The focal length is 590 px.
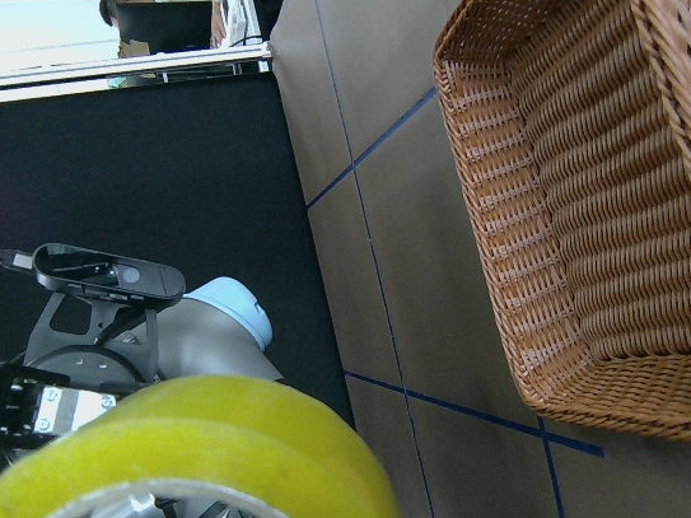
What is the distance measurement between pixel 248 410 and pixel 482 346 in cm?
61.5

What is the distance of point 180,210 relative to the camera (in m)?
1.363

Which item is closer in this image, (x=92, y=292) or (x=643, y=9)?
(x=643, y=9)

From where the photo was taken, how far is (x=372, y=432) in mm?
1273

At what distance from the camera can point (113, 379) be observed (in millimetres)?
357

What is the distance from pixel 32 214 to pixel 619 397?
124.9 centimetres

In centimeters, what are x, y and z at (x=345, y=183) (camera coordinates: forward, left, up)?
(109.2, 0.0, 13.9)

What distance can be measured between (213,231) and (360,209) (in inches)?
18.76

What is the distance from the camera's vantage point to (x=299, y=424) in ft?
0.430

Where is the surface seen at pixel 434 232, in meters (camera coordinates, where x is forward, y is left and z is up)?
(0.772, -0.116, 0.035)

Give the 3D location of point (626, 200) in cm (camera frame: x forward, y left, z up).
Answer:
(43.9, -20.8, 4.3)

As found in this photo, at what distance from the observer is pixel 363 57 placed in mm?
886

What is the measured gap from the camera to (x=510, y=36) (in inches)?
19.78

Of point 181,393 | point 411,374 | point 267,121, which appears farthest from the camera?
point 267,121

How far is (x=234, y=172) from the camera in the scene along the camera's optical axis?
140.0 cm

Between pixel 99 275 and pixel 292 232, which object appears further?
pixel 292 232

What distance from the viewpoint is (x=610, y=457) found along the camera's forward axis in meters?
0.525

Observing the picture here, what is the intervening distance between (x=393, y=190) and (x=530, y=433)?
1.296ft

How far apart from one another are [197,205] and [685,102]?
118.8 centimetres

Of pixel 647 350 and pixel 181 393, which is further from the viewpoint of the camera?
pixel 647 350

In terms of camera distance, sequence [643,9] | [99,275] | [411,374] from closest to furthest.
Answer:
[643,9], [99,275], [411,374]

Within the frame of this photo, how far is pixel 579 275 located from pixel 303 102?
880 millimetres

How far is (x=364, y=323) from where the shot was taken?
1161 mm
